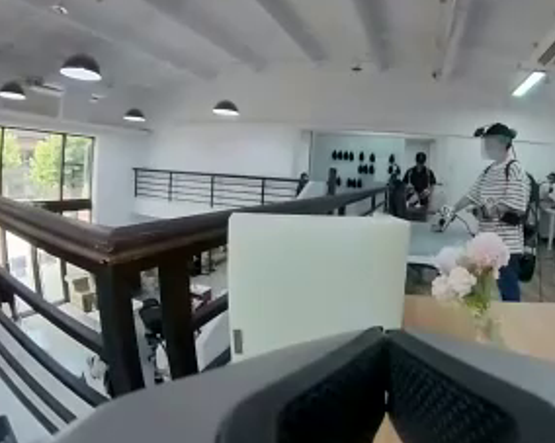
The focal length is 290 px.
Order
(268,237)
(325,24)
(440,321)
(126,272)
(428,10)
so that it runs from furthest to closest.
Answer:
1. (325,24)
2. (428,10)
3. (440,321)
4. (126,272)
5. (268,237)

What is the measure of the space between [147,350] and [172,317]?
229.21 inches

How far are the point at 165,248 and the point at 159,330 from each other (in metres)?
6.182

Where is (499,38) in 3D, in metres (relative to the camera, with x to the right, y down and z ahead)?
(3.171, -2.805, 3.038)

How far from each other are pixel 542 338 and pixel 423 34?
5018 mm

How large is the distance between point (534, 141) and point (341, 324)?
20.738 feet

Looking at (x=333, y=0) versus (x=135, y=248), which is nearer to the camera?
(x=135, y=248)

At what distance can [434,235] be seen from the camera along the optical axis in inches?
74.08

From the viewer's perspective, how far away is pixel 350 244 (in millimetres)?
380

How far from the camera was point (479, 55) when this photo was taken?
3748 mm

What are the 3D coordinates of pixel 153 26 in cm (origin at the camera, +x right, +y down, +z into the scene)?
(-244.2, -335.4, 477.2)

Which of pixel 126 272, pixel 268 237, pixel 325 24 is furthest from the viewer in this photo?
pixel 325 24

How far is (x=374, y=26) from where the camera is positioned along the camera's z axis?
12.912 feet

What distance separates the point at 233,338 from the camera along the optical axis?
1.269ft

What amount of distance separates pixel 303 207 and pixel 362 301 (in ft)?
2.826

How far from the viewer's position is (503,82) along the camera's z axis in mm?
4253

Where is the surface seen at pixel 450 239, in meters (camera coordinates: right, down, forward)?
(1.157, 0.146, 1.771)

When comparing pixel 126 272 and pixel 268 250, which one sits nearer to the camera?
pixel 268 250

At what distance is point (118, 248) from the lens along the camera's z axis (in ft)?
1.638

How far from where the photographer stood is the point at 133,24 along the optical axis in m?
4.687

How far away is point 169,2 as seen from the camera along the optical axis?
157.21 inches

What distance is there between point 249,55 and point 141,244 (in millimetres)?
6413
